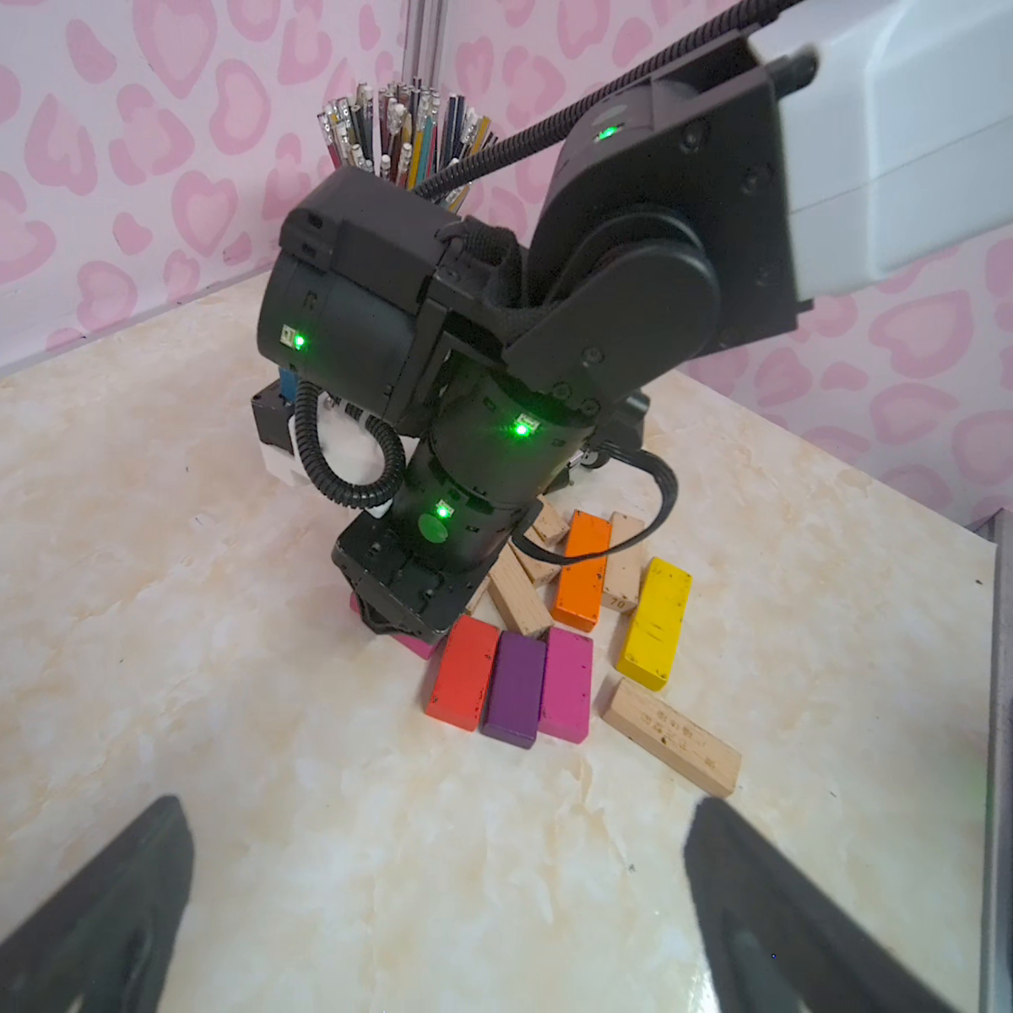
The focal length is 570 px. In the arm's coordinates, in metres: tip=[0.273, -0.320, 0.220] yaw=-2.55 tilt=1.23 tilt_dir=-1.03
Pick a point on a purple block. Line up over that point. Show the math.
Purple block: at (516, 689)
Going straight down, the gripper lands at: (366, 982)
Gap right in the picture ≈ 0.074 m
Gap up in the picture ≈ 0.125 m
Picture right, in the arm's axes = (cos(yaw), sin(yaw)) = (cos(-2.55), sin(-2.55)) = (-0.830, -0.558)
Picture up, in the arm's axes = (-sin(yaw), cos(yaw)) = (0.558, -0.830)
Move = gap right × picture right + gap up × picture up = 0.074 × (-0.830, -0.558) + 0.125 × (0.558, -0.830) = (0.008, -0.145) m
Goal = tip + move = (0.273, -0.320) + (0.008, -0.145) = (0.281, -0.465) m
Distance to move = √(0.008² + (-0.145)²) = 0.145 m
Already lined up (within 0.02 m)? 0.145 ≥ 0.02, so no
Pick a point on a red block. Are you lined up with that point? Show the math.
Red block: at (466, 670)
Going straight down, the gripper lands at: (366, 982)
Gap right in the picture ≈ 0.045 m
Gap up in the picture ≈ 0.134 m
Picture right, in the arm's axes = (cos(yaw), sin(yaw)) = (cos(-2.55), sin(-2.55)) = (-0.830, -0.558)
Picture up, in the arm's axes = (-sin(yaw), cos(yaw)) = (0.558, -0.830)
Move = gap right × picture right + gap up × picture up = 0.045 × (-0.830, -0.558) + 0.134 × (0.558, -0.830) = (0.037, -0.136) m
Goal = tip + move = (0.273, -0.320) + (0.037, -0.136) = (0.310, -0.456) m
Distance to move = √(0.037² + (-0.136)²) = 0.141 m
Lined up (within 0.02 m)? 0.141 ≥ 0.02, so no
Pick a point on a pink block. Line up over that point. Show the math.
Pink block: at (566, 683)
Going straight down, the gripper lands at: (366, 982)
Gap right in the picture ≈ 0.107 m
Gap up in the picture ≈ 0.132 m
Picture right, in the arm's axes = (cos(yaw), sin(yaw)) = (cos(-2.55), sin(-2.55)) = (-0.830, -0.558)
Picture up, in the arm's axes = (-sin(yaw), cos(yaw)) = (0.558, -0.830)
Move = gap right × picture right + gap up × picture up = 0.107 × (-0.830, -0.558) + 0.132 × (0.558, -0.830) = (-0.015, -0.169) m
Goal = tip + move = (0.273, -0.320) + (-0.015, -0.169) = (0.258, -0.489) m
Distance to move = √((-0.015)² + (-0.169)²) = 0.170 m
Already lined up (within 0.02 m)? 0.170 ≥ 0.02, so no
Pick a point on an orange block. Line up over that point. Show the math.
Orange block: at (582, 569)
Going straight down, the gripper lands at: (366, 982)
Gap right in the picture ≈ 0.129 m
Gap up in the picture ≈ 0.211 m
Picture right, in the arm's axes = (cos(yaw), sin(yaw)) = (cos(-2.55), sin(-2.55)) = (-0.830, -0.558)
Picture up, in the arm's axes = (-sin(yaw), cos(yaw)) = (0.558, -0.830)
Move = gap right × picture right + gap up × picture up = 0.129 × (-0.830, -0.558) + 0.211 × (0.558, -0.830) = (0.011, -0.247) m
Goal = tip + move = (0.273, -0.320) + (0.011, -0.247) = (0.284, -0.567) m
Distance to move = √(0.011² + (-0.247)²) = 0.247 m
Already lined up (within 0.02 m)? 0.247 ≥ 0.02, so no
